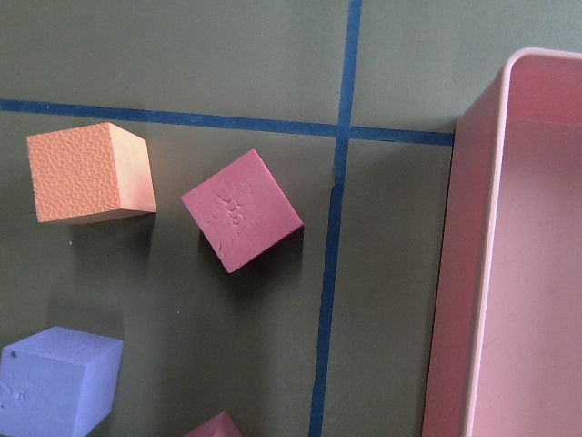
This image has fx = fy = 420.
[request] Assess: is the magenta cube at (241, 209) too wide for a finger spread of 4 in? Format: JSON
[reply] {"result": false}
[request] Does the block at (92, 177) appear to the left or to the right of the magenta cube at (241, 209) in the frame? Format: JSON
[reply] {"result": "left"}
